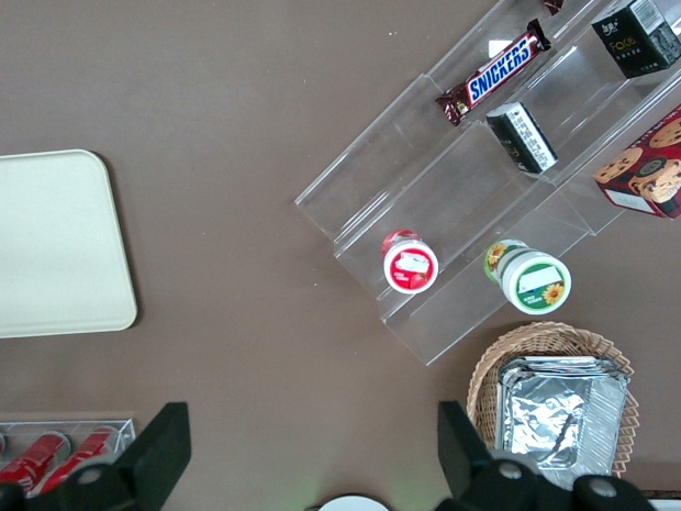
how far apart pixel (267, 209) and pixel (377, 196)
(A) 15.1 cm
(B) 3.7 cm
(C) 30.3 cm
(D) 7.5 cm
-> A
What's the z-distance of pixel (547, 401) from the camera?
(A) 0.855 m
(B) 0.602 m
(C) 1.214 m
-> B
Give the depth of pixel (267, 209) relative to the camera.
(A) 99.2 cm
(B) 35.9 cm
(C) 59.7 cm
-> C
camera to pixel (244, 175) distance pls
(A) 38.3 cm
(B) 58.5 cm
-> B
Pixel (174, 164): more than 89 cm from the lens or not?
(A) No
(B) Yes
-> A
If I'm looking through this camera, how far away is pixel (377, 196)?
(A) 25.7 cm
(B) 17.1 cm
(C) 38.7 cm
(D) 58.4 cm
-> D
